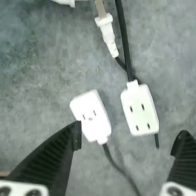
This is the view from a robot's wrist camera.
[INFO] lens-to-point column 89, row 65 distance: 19 centimeters
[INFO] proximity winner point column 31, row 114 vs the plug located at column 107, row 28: the plug located at column 107, row 28
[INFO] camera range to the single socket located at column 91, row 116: 18 centimeters
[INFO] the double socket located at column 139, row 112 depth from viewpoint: 18 centimeters
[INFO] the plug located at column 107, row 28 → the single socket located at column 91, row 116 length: 8 centimeters
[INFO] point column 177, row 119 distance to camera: 21 centimeters
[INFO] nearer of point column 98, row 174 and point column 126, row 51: point column 126, row 51
